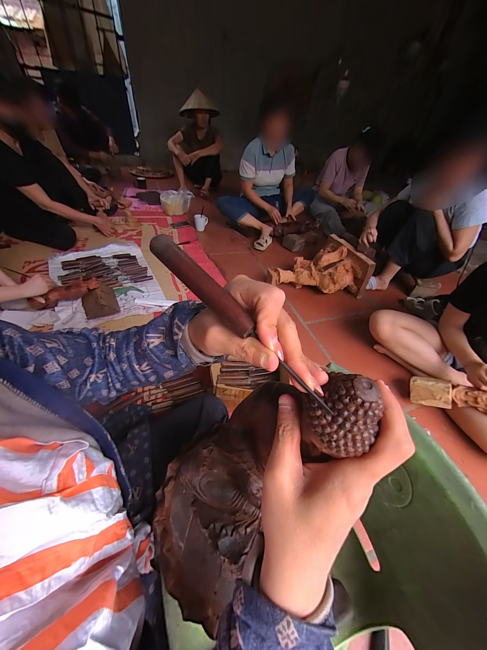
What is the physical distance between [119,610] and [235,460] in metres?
0.159

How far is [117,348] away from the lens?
0.968 feet

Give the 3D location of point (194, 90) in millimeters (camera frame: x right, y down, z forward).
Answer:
(-349, -1682, 1639)

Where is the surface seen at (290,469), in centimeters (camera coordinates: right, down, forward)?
(3.2, 10.1, 15.9)

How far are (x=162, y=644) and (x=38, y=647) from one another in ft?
0.890

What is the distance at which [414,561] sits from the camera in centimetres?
26.1

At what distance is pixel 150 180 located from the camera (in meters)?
2.297

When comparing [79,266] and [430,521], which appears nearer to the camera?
[430,521]

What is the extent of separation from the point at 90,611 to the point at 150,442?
349 millimetres

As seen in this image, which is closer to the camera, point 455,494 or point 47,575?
point 47,575

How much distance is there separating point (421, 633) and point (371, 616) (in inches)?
3.05

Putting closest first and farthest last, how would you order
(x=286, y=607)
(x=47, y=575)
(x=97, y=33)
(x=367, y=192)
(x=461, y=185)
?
(x=286, y=607)
(x=47, y=575)
(x=461, y=185)
(x=97, y=33)
(x=367, y=192)

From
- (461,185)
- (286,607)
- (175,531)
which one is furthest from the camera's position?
(461,185)

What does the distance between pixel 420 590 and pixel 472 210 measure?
131.7 centimetres

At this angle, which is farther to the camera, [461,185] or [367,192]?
[367,192]

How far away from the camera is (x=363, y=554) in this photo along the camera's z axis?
1.121ft

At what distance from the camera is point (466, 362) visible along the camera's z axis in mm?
794

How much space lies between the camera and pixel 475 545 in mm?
213

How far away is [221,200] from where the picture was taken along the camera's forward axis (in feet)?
5.574

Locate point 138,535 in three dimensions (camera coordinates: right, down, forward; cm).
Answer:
(-15.1, 30.3, 32.9)

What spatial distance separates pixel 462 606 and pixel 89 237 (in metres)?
1.881

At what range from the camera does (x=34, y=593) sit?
156 millimetres

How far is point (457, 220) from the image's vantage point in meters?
1.004
